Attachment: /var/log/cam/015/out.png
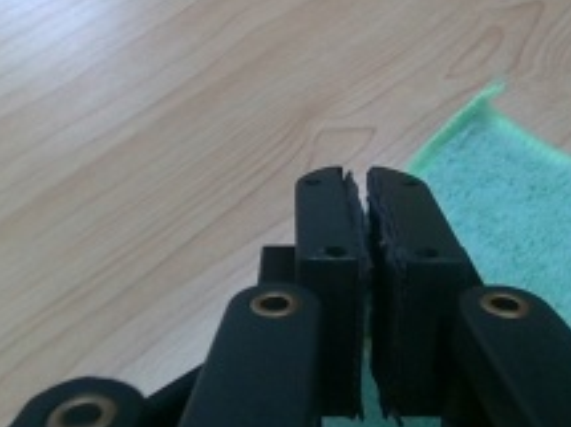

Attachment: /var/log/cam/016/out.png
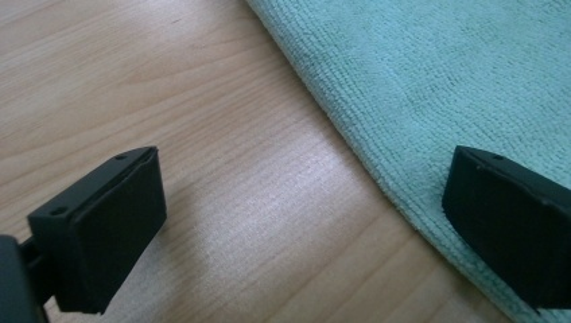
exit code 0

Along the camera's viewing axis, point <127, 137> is 4.4 inches out.
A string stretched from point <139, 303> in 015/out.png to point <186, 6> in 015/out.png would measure 4.9 inches.
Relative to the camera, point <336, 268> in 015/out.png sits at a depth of 3.5 inches.
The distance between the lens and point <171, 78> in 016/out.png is 4.8 inches.
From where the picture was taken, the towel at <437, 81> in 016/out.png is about 4.1 inches away.
